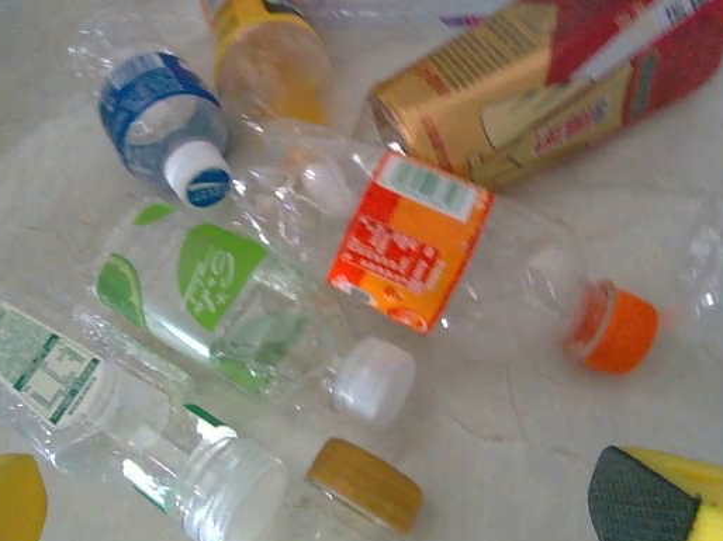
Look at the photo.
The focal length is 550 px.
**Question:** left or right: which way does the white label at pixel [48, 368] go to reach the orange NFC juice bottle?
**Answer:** right

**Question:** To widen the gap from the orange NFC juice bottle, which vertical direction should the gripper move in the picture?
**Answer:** down

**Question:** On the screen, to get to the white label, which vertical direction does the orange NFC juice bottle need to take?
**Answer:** down

